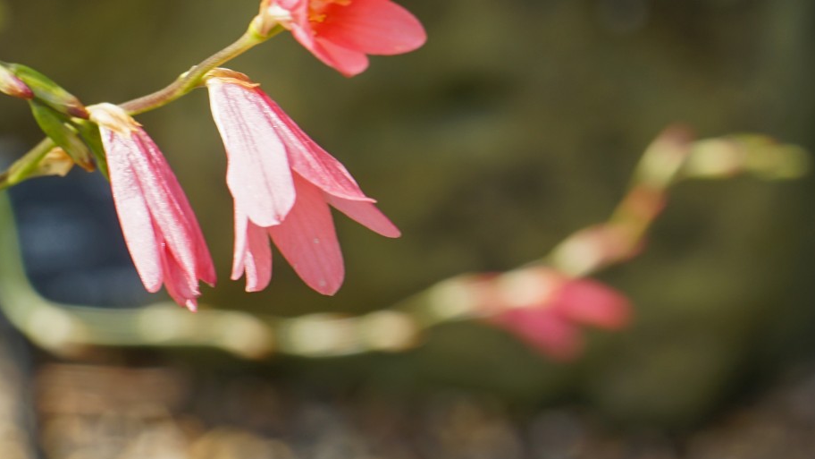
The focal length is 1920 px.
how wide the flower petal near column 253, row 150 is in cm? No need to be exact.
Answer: 1 cm
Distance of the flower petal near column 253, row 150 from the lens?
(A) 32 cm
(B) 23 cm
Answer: B
